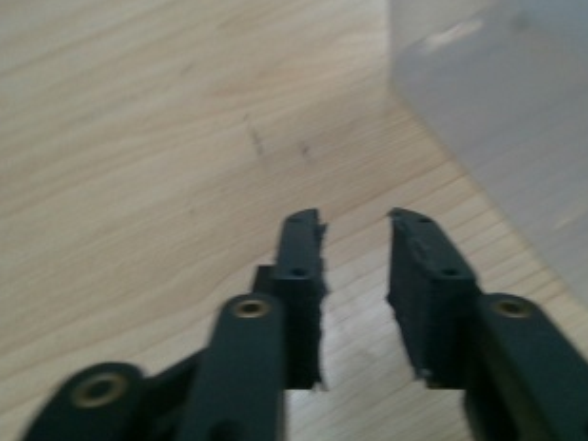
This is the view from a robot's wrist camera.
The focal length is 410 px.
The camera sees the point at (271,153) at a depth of 0.21 m.
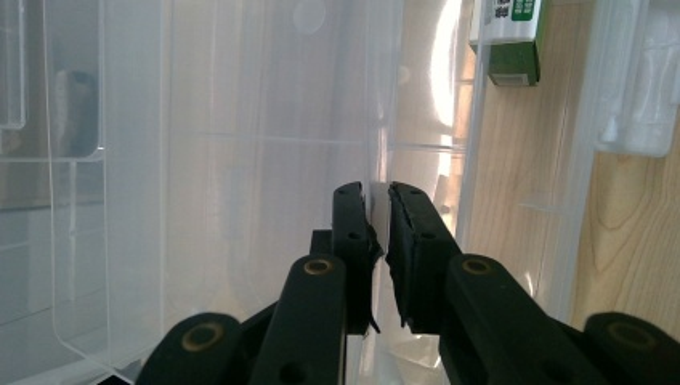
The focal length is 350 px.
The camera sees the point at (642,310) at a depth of 0.21 m.
